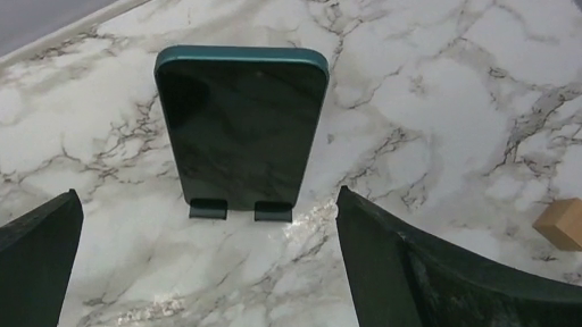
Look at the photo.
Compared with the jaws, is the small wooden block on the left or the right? Right.
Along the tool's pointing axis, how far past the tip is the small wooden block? 6.3 centimeters.
